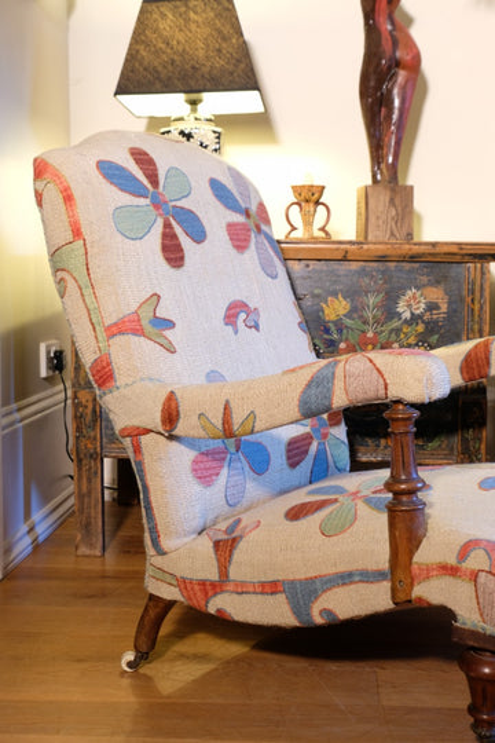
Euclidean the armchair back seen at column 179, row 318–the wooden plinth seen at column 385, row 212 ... 0.9 m
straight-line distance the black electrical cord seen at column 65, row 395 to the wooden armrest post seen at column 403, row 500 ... 1.5 m
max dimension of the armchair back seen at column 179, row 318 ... 0.7 m
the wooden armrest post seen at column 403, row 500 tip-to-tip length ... 0.3 m
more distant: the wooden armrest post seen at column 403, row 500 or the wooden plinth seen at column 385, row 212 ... the wooden plinth
